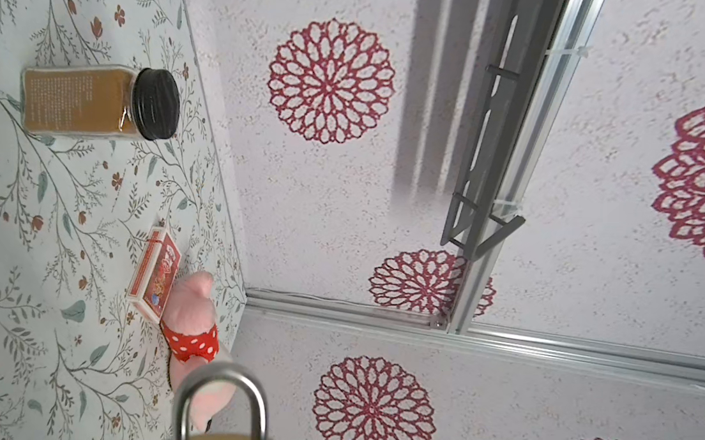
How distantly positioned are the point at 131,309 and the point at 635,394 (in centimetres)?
83.3

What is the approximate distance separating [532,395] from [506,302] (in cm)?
15.4

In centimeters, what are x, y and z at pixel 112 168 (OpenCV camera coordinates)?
(-22.6, -4.9, 36.8)

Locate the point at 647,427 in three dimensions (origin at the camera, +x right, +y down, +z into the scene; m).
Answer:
(0.439, 0.311, 0.827)

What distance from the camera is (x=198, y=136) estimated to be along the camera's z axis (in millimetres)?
565

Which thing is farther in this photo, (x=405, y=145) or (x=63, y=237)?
(x=405, y=145)

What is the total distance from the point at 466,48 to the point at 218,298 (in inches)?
19.10

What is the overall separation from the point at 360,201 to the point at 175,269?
1.161 ft

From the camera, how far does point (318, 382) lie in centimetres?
83.0

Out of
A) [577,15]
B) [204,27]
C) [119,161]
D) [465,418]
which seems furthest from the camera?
[465,418]

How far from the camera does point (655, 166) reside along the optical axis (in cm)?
66.2

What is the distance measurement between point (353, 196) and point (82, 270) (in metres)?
0.480

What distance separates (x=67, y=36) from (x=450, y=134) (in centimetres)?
49.9

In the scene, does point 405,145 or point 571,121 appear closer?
point 571,121

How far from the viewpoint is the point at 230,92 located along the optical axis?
2.088ft

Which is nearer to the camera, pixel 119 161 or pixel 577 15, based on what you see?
pixel 119 161

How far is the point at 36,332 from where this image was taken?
278mm

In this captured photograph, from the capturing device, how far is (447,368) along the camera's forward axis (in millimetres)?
869

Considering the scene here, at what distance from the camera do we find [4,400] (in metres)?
0.249

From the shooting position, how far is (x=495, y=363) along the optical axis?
2.903 ft

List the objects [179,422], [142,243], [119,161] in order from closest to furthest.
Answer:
[179,422], [119,161], [142,243]

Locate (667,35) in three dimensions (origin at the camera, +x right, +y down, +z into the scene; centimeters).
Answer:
(29.5, -16.8, 56.2)

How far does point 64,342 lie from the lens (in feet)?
1.020
